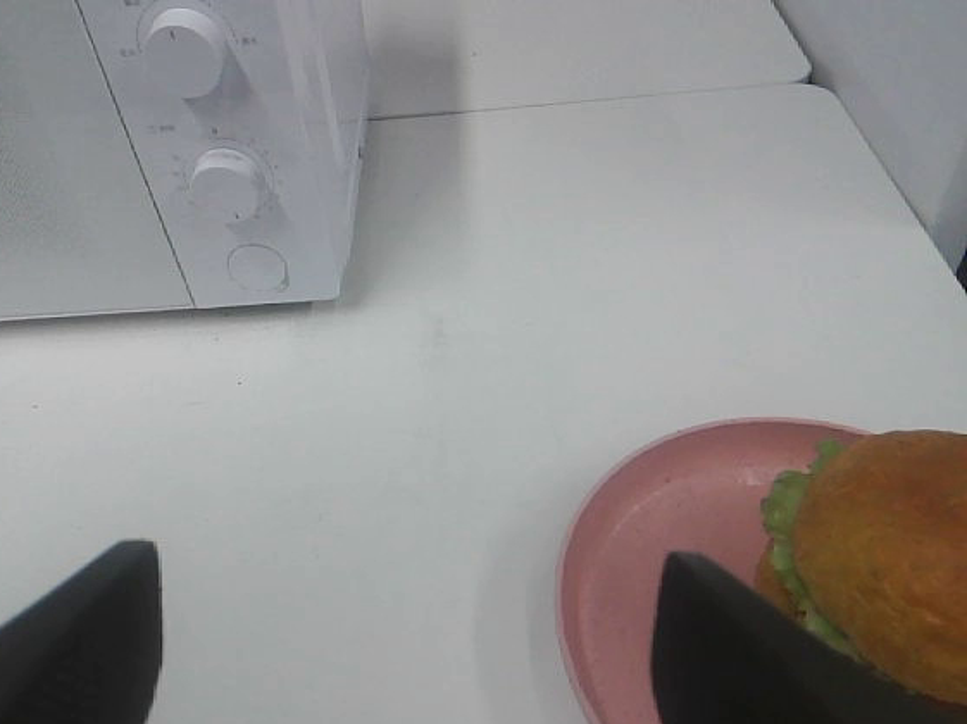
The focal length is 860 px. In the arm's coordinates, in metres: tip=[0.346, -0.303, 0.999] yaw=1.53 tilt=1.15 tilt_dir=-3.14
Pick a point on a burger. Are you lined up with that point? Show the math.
Burger: at (881, 552)
Spot straight below the gripper: below the picture
Gap right in the picture ≈ 0.141 m
Gap up in the picture ≈ 0.096 m
Picture right, in the arm's axes = (cos(yaw), sin(yaw)) = (cos(1.53), sin(1.53)) = (0.041, 0.999)
Picture up, in the arm's axes = (-sin(yaw), cos(yaw)) = (-0.999, 0.041)
Move = gap right × picture right + gap up × picture up = 0.141 × (0.041, 0.999) + 0.096 × (-0.999, 0.041) = (-0.090, 0.145) m
New position = tip + move = (0.346, -0.303) + (-0.090, 0.145) = (0.256, -0.158) m
Distance to move = √((-0.090)² + 0.145²) = 0.171 m
Lined up (within 0.02 m)? 0.171 ≥ 0.02, so no
